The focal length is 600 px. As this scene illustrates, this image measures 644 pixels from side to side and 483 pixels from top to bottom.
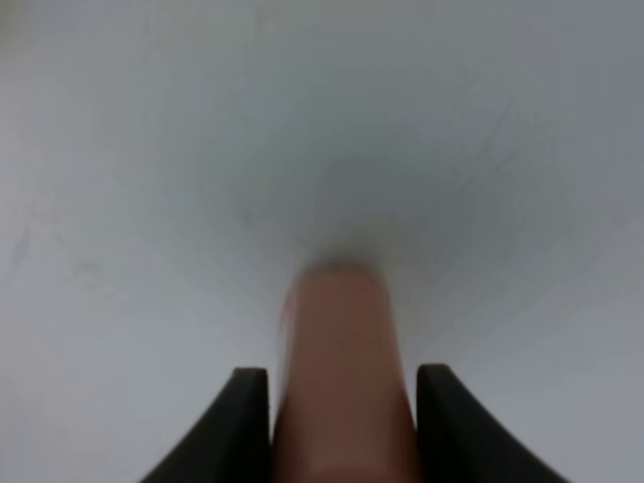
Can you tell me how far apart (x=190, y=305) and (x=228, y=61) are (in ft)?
0.22

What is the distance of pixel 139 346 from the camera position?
177 mm

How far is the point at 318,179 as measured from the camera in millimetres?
162

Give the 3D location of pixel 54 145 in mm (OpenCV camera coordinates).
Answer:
(-69, -26, 160)

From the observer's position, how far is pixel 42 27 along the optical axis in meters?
0.15

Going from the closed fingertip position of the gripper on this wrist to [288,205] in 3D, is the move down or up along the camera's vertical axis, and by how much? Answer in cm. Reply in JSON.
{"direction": "up", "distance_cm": 4.2}

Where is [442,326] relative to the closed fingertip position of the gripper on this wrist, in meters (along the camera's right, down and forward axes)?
(0.030, -0.008, 0.055)

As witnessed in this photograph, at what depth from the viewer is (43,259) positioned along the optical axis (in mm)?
169

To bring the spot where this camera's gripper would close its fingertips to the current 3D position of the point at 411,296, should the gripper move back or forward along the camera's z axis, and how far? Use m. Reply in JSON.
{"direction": "forward", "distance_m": 0.052}

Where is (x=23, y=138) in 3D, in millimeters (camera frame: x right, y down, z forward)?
(-77, -28, 159)

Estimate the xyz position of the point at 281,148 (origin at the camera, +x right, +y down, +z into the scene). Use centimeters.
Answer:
(-1.0, -2.6, 16.0)

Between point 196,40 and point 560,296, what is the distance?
0.393 feet

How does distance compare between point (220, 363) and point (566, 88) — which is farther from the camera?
point (220, 363)

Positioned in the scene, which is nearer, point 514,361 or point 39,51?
point 39,51

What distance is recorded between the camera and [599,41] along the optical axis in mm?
153

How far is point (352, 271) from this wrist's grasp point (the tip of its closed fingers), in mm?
55

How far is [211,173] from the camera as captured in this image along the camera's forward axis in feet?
0.53

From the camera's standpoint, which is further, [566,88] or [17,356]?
[17,356]

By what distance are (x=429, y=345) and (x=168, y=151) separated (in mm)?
91

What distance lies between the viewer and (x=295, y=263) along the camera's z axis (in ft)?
0.56

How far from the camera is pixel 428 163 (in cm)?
16.1

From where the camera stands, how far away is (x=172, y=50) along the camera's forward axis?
0.15 metres

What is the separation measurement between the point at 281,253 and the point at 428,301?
44mm

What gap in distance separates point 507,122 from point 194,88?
81mm

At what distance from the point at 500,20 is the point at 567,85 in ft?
0.08
